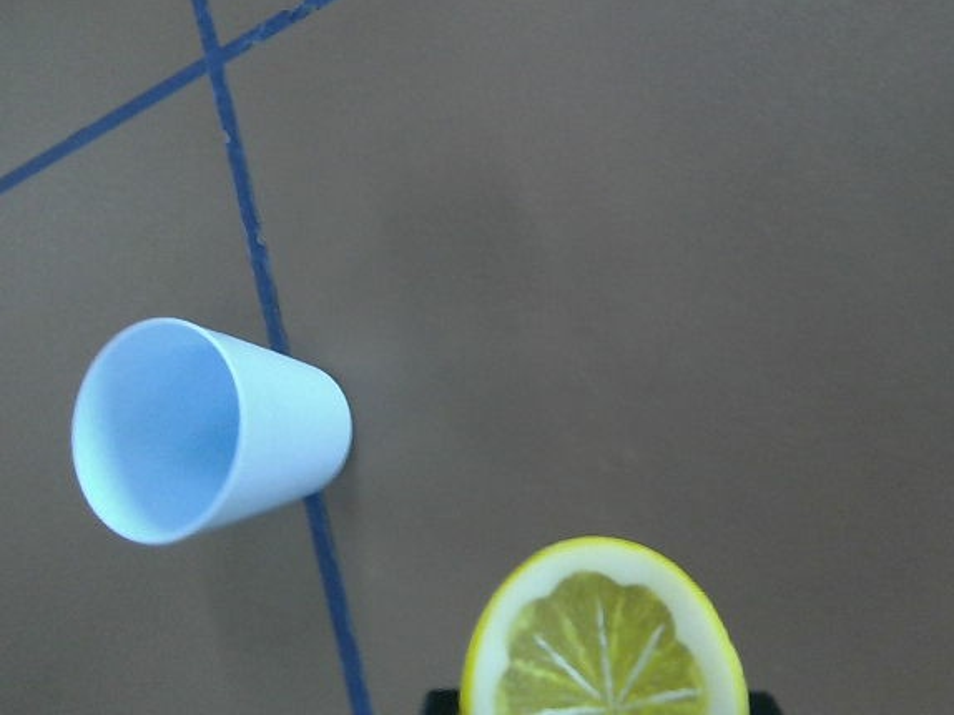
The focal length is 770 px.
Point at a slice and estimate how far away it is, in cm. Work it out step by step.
Location: (595, 627)
Endpoints: (477, 626), (722, 626)
Span in pixels = 722 − 477 = 245 px
Physical span ≈ 4.1 cm
Distance = focal length × physical span / span in pixels = 770 × 4.1 / 245 = 12.9 cm
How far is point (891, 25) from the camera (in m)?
0.284
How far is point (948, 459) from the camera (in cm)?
25.8
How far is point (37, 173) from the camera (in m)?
0.428
